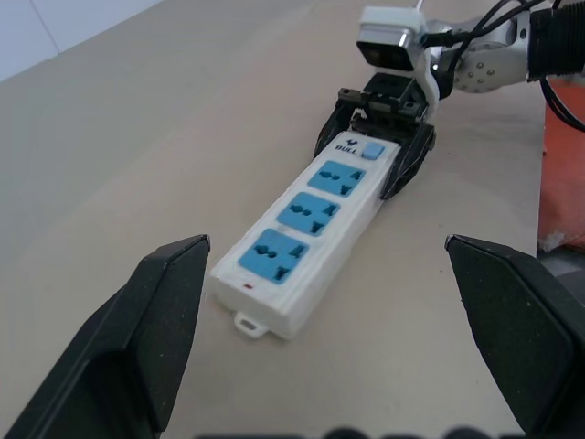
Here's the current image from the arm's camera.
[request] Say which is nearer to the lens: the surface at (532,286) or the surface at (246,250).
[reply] The surface at (532,286)
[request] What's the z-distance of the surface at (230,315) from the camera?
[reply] 245 mm
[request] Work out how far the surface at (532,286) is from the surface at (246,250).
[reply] 183 mm
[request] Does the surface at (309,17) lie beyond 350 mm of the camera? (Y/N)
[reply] Y
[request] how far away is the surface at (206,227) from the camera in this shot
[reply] 307 mm
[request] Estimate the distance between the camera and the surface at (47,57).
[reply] 603 mm
